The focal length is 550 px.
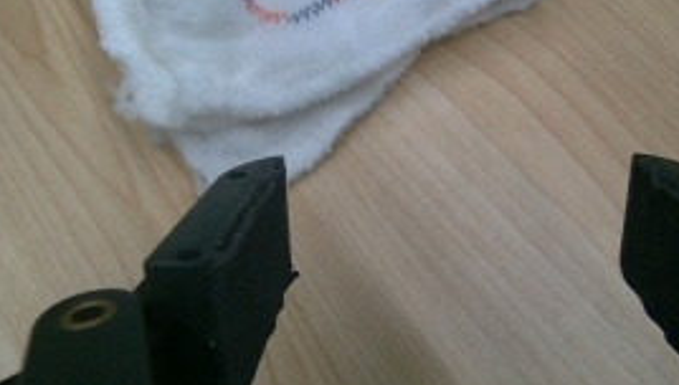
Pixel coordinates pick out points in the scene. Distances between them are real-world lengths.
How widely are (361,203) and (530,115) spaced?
0.213 ft

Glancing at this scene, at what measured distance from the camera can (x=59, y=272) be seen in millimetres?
146

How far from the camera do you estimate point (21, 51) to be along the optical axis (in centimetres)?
16.6

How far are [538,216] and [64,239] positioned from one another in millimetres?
129

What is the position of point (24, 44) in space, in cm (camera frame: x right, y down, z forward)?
(-9.0, -4.3, 16.7)

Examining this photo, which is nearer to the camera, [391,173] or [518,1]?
[391,173]

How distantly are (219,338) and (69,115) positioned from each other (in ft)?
0.374

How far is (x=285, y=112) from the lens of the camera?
15.7 cm

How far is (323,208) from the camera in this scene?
15.7 cm

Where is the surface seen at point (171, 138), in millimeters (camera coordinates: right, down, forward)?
(-45, -15, 155)

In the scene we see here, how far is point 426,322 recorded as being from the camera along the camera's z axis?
14.8cm

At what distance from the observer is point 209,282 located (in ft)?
0.227

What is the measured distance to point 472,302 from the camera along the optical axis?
0.151 meters

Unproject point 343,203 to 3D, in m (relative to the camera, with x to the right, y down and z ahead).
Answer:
(0.002, 0.003, 0.158)

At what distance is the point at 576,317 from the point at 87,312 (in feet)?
0.419

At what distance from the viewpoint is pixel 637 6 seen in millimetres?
195

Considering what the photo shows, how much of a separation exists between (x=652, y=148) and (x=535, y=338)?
0.079m

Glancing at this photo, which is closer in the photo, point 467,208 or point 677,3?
point 467,208

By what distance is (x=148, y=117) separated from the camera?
0.486ft
